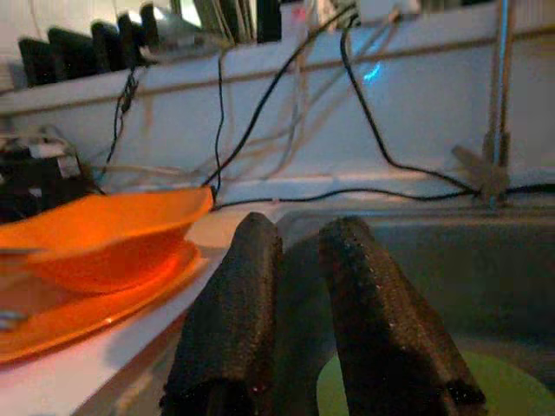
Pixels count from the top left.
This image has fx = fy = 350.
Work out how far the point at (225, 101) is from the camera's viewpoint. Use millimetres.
541
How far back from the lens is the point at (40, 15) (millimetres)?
827
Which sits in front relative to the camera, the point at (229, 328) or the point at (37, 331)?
point at (229, 328)
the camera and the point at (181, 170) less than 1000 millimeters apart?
Yes
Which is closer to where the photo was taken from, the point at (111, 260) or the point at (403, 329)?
point at (403, 329)
